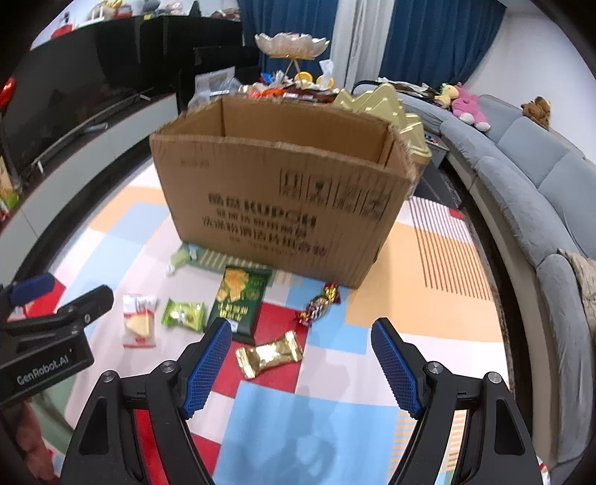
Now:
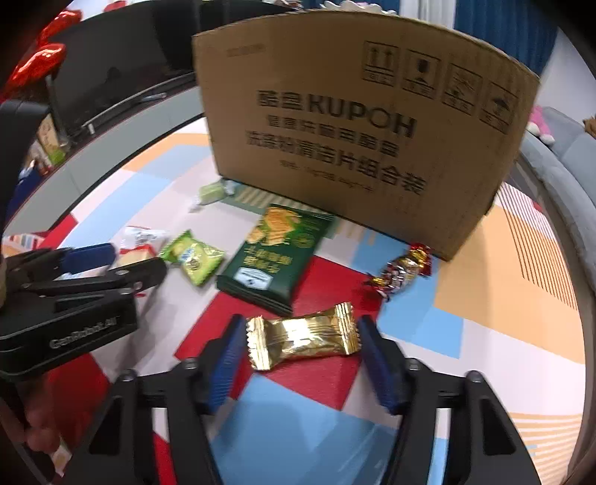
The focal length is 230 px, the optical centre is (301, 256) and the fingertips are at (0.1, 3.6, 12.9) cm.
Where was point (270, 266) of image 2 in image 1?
[236, 316]
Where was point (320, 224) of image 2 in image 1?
[262, 279]
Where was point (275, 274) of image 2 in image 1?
[240, 320]
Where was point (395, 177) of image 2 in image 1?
[307, 248]
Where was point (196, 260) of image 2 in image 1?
[190, 315]
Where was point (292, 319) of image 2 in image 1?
[258, 346]
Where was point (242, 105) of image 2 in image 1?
[196, 200]
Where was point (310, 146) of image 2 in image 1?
[249, 230]
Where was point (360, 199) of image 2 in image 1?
[287, 259]
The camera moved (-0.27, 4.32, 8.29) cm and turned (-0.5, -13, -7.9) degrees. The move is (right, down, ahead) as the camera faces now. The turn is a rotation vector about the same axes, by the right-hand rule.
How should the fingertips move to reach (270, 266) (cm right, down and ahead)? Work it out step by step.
In image 1: (236, 316)
Lens distortion: small
With the camera's turn undone = (236, 316) rotated by (0.5, 13, 7.9) degrees = (283, 306)
Parallax in y = 306 - 266 = 40 px
Pixels from centre = 306 - 256 = 50 px
Depth = (focal length × move down - pixels from centre × move ahead) / parallax = (230 × 4.32 - 50 × 8.29) / 40 = (993.6 - 414.5) / 40 = 579.1 / 40 = 14.5 cm
Right of the camera = (x - centre x) × depth / focal length = (270 - 301) × 14.5 / 230 = -2.0 cm
Down from the camera = (y - centre y) × depth / focal length = (266 - 256) × 14.5 / 230 = 0.6 cm
Offset = (right, down, depth) - fingertips = (-2.0, 0.6, 14.5) - (0.1, 3.6, 12.9) = (-2.1, -3.0, 1.6) cm
Is that point where the fingertips would close? no
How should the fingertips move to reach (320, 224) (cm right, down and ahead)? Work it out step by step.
In image 1: (262, 279)
Lens distortion: small
With the camera's turn undone = (262, 279) rotated by (0.5, 13, 7.9) degrees = (312, 275)
Parallax in y = 275 - 224 = 51 px
Pixels from centre = 275 - 256 = 19 px
Depth = (focal length × move down - pixels from centre × move ahead) / parallax = (230 × 4.32 - 19 × 8.29) / 51 = (993.6 - 157.51) / 51 = 836.09 / 51 = 16.4 cm
Right of the camera = (x - centre x) × depth / focal length = (320 - 301) × 16.4 / 230 = 1.4 cm
Down from the camera = (y - centre y) × depth / focal length = (224 - 256) × 16.4 / 230 = -2.3 cm
Offset = (right, down, depth) - fingertips = (1.4, -2.3, 16.4) - (0.1, 3.6, 12.9) = (1.3, -5.9, 3.5) cm
Is that point where the fingertips would close? no
